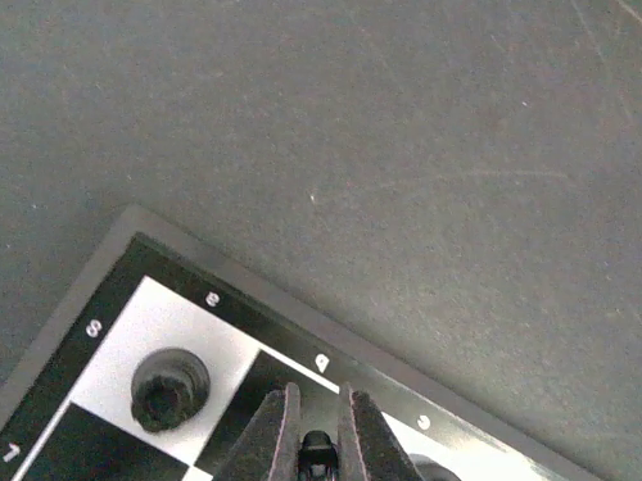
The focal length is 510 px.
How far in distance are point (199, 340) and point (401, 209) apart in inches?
2.83

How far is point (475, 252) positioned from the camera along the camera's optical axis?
6.24 inches

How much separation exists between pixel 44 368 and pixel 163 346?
0.027 metres

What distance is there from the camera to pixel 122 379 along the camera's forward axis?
0.116 meters

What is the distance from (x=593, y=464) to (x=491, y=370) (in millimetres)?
46

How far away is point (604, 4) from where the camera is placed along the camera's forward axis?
18.4 cm

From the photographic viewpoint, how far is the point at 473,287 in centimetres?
15.6

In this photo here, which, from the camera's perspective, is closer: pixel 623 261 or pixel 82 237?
pixel 82 237

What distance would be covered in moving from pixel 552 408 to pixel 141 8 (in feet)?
0.570

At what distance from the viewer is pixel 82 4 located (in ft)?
0.465

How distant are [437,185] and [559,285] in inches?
2.06

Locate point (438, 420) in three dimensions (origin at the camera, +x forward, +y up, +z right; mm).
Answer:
(132, -47, 31)

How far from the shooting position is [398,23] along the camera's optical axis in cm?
16.3

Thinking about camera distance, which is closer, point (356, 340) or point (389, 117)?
point (356, 340)

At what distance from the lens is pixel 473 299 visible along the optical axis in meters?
0.156

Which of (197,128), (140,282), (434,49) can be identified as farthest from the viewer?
(434,49)

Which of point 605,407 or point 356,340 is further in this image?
point 605,407

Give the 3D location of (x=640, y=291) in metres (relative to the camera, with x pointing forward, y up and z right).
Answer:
(0.170, -0.017, 0.108)

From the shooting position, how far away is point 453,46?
167 millimetres

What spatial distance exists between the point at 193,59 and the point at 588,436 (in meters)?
0.168

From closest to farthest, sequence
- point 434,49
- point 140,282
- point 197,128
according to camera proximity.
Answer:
point 140,282 < point 197,128 < point 434,49

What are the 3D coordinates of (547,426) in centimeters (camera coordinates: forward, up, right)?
(15.5, -5.8, 7.1)

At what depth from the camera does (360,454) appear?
0.225 ft
